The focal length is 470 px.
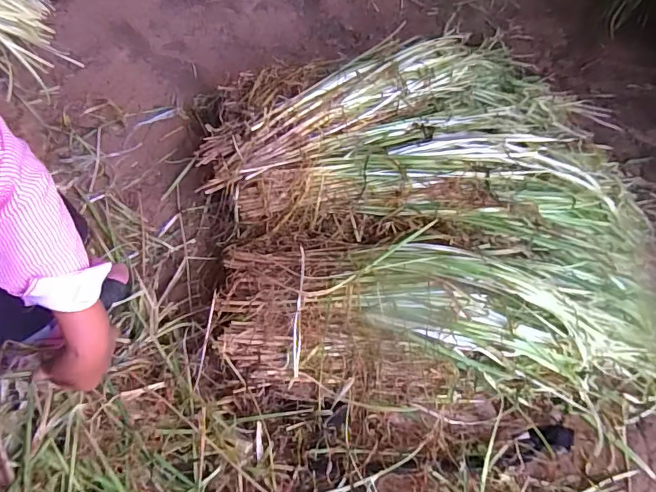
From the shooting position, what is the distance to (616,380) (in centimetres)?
69.5

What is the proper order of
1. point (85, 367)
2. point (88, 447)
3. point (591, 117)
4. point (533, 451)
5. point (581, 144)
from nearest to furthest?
point (85, 367), point (88, 447), point (533, 451), point (581, 144), point (591, 117)

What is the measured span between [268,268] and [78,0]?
3.247 feet

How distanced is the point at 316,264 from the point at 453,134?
321 millimetres

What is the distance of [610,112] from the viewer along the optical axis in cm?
97.7

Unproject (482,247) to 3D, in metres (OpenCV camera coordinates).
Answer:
(0.223, 0.001, 0.697)

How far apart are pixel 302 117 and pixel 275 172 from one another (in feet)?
0.377

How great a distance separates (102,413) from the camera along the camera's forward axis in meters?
0.587

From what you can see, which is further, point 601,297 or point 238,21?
point 238,21

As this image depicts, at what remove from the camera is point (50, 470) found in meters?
0.549

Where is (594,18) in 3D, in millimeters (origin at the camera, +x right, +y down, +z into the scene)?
(642, -552, 1152)

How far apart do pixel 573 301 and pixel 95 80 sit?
101.5 cm

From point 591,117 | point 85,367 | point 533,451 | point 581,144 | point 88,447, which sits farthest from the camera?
point 591,117

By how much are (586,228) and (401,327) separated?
335mm

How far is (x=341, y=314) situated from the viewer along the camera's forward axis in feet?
2.164

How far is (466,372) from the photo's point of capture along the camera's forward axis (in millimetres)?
663

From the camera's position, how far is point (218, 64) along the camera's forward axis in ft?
3.475

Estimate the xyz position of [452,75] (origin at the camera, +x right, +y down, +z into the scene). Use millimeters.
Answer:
(220, -306, 840)

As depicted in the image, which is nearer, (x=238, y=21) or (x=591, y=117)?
(x=591, y=117)

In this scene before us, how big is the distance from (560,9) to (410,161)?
2.537 feet

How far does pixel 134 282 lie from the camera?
74.7cm

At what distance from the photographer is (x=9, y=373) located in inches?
22.33

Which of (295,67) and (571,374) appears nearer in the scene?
(571,374)
